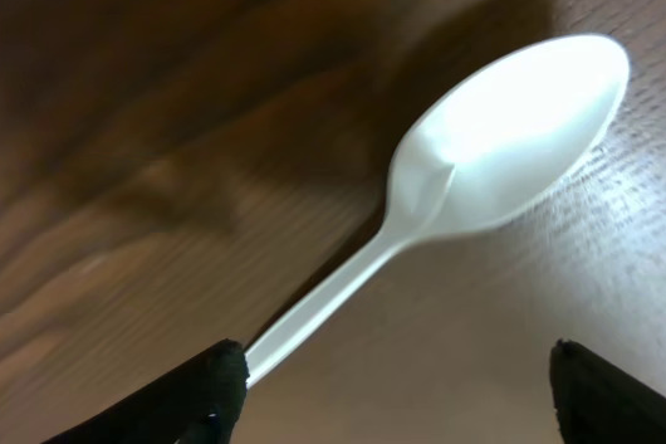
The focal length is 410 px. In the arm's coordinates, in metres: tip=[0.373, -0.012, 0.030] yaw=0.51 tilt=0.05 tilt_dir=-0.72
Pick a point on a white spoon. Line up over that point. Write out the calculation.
White spoon: at (507, 133)
Going straight down, the gripper lands at: (388, 268)
Gap right in the picture ≈ 0.030 m
Gap up in the picture ≈ 0.044 m
Picture right, in the arm's axes = (cos(yaw), sin(yaw)) = (cos(0.51), sin(0.51)) = (0.873, 0.488)
Picture up, in the arm's axes = (-sin(yaw), cos(yaw)) = (-0.488, 0.873)
Move = gap right × picture right + gap up × picture up = 0.030 × (0.873, 0.488) + 0.044 × (-0.488, 0.873) = (0.005, 0.053) m
New position = tip + move = (0.373, -0.012) + (0.005, 0.053) = (0.378, 0.041) m
Length of the move = √(0.005² + 0.053²) = 0.053 m
Lined up to begin with (within 0.02 m)? 0.053 ≥ 0.02, so no
